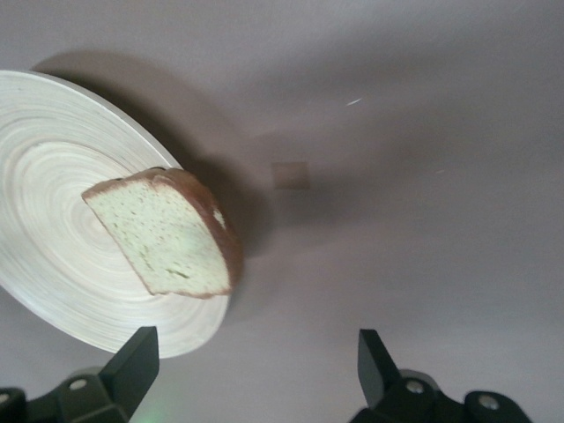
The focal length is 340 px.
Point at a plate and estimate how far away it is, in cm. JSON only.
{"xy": [67, 141], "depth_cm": 28.8}
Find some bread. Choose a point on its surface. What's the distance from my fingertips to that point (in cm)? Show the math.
Where the fingertips would meet: pixel (261, 337), depth ~ 16.4 cm
Bread: pixel (163, 218), depth ~ 24.3 cm
Ahead = object depth - fingertip depth = 24.3 - 16.4 = 7.9 cm
Right of the fingertips ~ -7.5 cm
Down from the fingertips ~ -5.6 cm
Straight-line distance = sqrt(ahead**2 + right**2 + down**2) = sqrt(7.9**2 + (-7.5)**2 + (-5.6)**2) = 12.2 cm
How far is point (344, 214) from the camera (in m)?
0.271
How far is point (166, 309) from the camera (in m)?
0.357
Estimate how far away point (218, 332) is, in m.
0.389
